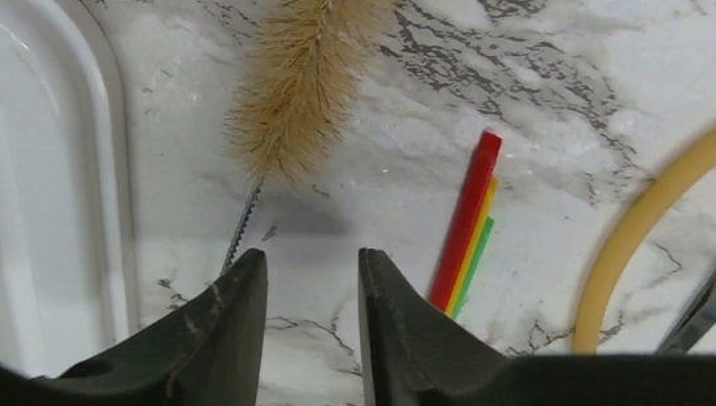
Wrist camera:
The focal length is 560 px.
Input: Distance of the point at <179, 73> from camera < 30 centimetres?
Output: Yes
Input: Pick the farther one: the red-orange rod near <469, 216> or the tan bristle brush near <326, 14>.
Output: The red-orange rod
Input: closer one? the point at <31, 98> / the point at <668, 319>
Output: The point at <31, 98>
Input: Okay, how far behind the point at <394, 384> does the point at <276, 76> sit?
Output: Around 6.8 centimetres
